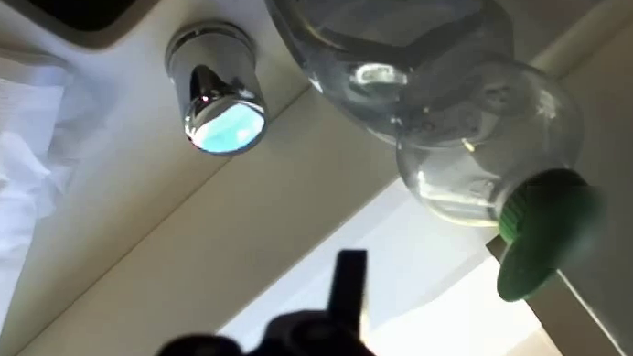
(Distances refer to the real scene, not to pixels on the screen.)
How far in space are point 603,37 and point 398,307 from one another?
7.75 inches

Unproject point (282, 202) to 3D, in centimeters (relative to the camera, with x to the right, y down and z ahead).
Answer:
(-1.8, 1.4, 37.3)

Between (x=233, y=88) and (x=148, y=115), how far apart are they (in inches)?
2.96

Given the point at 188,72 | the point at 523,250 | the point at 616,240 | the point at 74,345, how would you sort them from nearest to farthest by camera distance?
the point at 523,250 → the point at 616,240 → the point at 188,72 → the point at 74,345

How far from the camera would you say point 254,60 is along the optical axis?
0.379 m

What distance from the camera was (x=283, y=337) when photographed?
120mm

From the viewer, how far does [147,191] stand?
0.415 meters

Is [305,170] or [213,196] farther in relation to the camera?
[213,196]

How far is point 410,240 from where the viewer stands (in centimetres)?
36.8

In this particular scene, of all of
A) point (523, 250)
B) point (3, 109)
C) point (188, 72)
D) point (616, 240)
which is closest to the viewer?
point (523, 250)

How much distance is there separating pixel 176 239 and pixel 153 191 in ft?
0.104

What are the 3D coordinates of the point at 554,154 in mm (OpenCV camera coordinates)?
(74, -7, 202)

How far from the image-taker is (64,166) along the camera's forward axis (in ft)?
1.162

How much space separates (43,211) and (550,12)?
27.5cm

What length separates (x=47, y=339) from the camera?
45.3cm

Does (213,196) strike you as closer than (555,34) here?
No

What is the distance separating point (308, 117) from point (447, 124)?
0.186 metres

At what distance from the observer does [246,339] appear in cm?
37.1

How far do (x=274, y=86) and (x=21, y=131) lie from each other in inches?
5.40

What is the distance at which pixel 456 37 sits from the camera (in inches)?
9.18

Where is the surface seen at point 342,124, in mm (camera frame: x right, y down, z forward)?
(15, -29, 372)

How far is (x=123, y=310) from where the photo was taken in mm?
418

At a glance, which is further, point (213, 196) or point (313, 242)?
point (213, 196)
